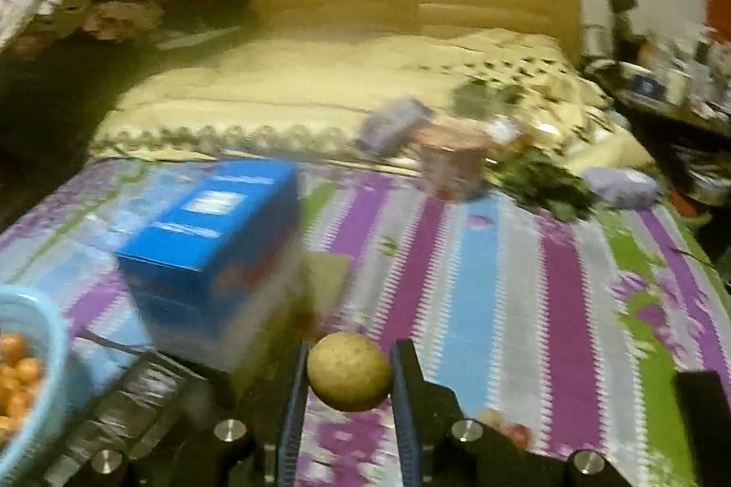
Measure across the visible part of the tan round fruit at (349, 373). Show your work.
Real size ~ 2.4 cm
Opposite edges: (349, 332), (349, 412)
Size in pixels = 412 - 332 = 80 px
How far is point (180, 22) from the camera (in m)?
1.44
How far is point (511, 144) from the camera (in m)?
0.69
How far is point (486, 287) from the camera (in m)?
0.49
